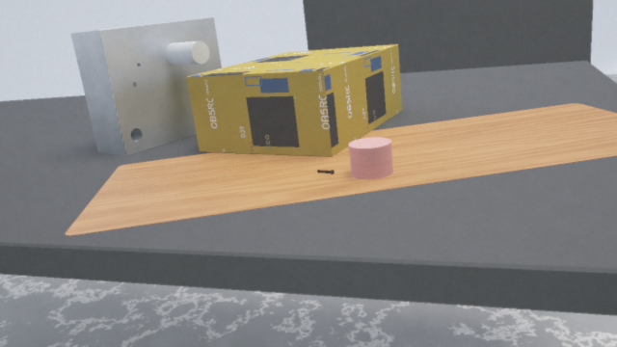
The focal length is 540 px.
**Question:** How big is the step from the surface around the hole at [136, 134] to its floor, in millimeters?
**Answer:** 22 mm

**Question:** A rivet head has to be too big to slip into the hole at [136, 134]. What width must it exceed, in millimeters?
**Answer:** 16 mm

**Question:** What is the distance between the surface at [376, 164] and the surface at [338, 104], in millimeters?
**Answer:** 120 mm

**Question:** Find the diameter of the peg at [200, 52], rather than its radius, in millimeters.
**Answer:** 28 mm

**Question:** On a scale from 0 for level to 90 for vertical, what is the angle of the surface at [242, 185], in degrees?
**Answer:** 0 degrees

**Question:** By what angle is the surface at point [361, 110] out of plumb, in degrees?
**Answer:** 0 degrees

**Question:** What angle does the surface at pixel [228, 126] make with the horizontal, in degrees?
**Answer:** 90 degrees

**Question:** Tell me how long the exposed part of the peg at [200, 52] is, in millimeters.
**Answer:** 55 mm

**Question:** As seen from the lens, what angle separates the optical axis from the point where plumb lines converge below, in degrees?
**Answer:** 73 degrees

